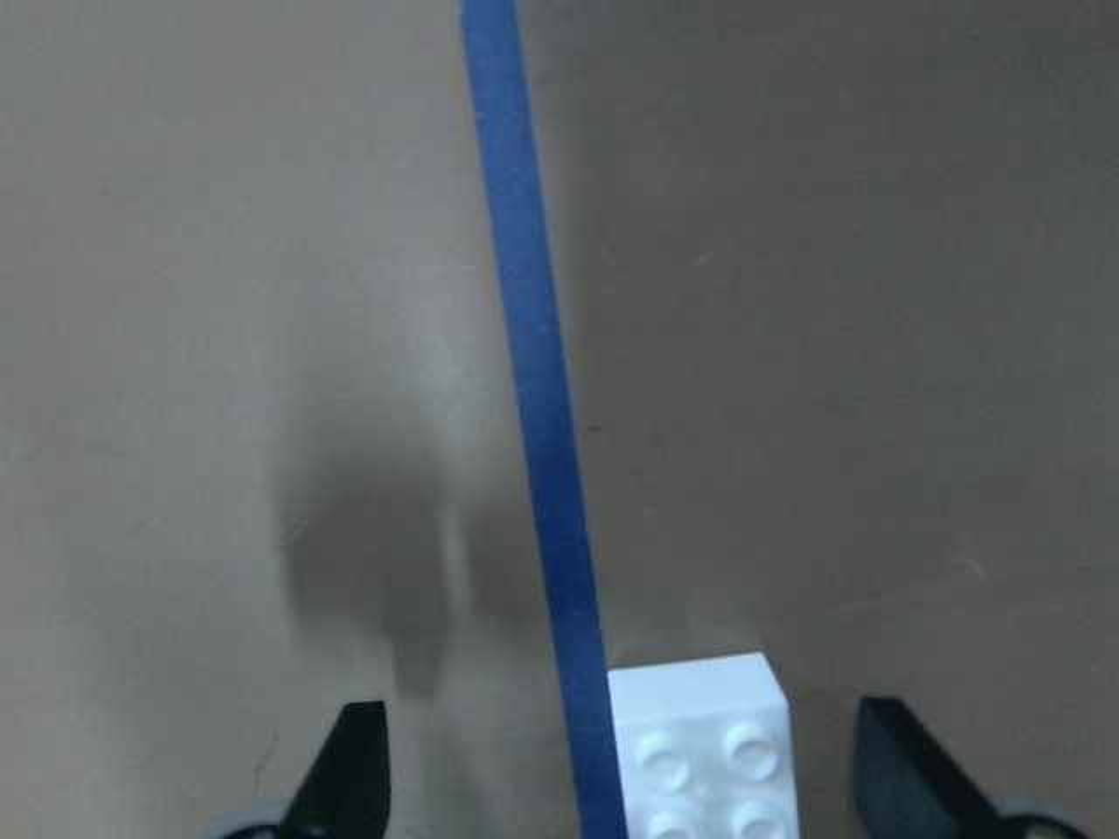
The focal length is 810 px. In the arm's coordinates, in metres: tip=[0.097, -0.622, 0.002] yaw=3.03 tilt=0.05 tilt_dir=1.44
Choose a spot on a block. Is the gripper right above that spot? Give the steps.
Block: at (701, 726)
Spot straight below the gripper: (626, 713)
Error right in the image ≈ 0.014 m
Error up in the image ≈ 0.003 m
Image right, in the arm's axes = (cos(yaw), sin(yaw)) = (cos(3.03), sin(3.03)) = (-0.994, 0.111)
Image up, in the arm's axes = (-sin(yaw), cos(yaw)) = (-0.111, -0.994)
Move = error right * image right + error up * image up = 0.014 * (-0.994, 0.111) + 0.003 * (-0.111, -0.994) = (-0.014, -0.001) m
Goal = tip + move = (0.097, -0.622) + (-0.014, -0.001) = (0.083, -0.623) m
Length of the move = sqrt((-0.014)^2 + (-0.001)^2) = 0.014 m
Lined up (within 0.02 m)? 0.014 < 0.02, so yes
